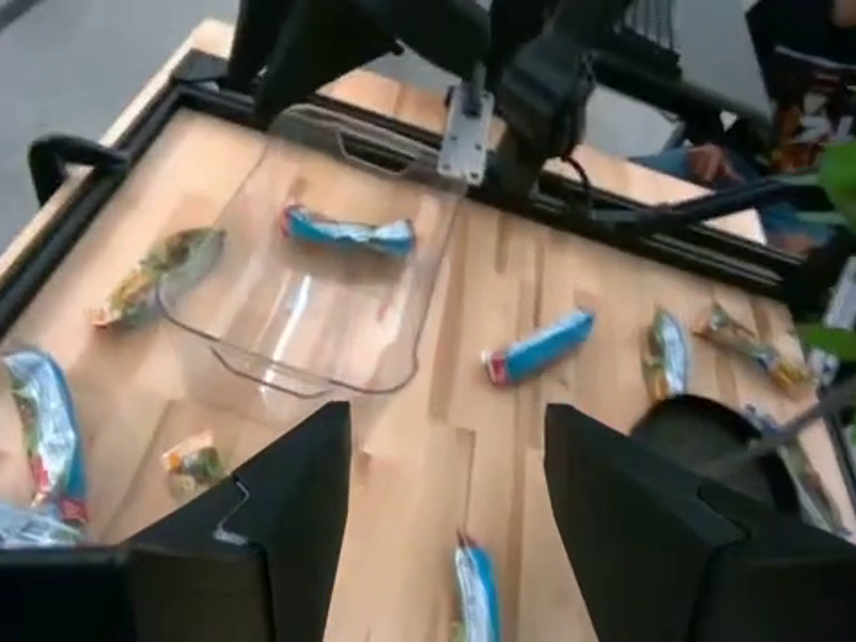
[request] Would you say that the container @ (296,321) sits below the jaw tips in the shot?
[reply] No.
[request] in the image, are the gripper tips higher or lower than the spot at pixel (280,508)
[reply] Higher.
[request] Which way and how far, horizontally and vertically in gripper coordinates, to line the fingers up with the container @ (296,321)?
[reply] Left: 0.095 m and down: 0.107 m.
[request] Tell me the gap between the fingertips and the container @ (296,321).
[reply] 0.391 m.
